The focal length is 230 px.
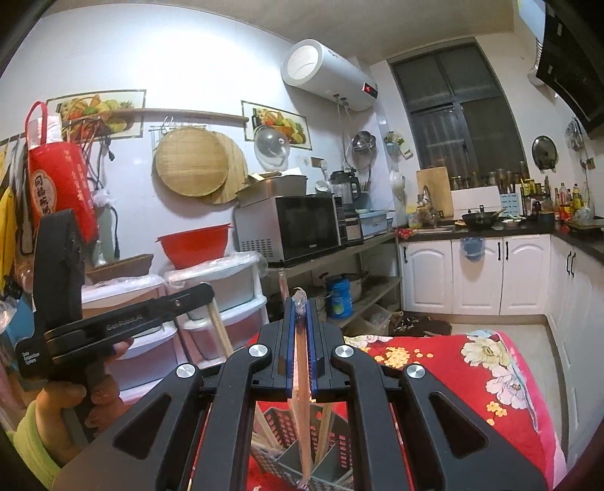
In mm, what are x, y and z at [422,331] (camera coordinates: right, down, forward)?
(919, 627, 1490)

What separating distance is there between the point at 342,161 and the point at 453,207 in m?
1.118

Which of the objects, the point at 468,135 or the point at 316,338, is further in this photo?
the point at 468,135

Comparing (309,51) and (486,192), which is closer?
(309,51)

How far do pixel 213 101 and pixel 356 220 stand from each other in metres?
1.085

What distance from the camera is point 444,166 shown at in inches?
69.58

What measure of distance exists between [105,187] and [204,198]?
0.494m

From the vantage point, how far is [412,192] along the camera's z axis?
2031mm

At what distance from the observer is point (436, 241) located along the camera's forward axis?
58.58 inches

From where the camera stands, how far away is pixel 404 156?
2013 millimetres

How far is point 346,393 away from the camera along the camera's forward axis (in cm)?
6.4

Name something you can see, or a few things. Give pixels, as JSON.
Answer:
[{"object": "wrapped chopsticks", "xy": [302, 377]}]

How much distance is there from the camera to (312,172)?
1.614m

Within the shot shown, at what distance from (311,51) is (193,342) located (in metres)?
1.846

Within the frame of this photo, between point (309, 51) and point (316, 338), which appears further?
point (309, 51)

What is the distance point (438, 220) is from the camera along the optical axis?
1.838m

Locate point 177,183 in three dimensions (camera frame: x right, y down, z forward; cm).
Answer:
(-54.4, -28.8, 89.9)

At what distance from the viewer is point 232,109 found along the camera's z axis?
45.24 inches
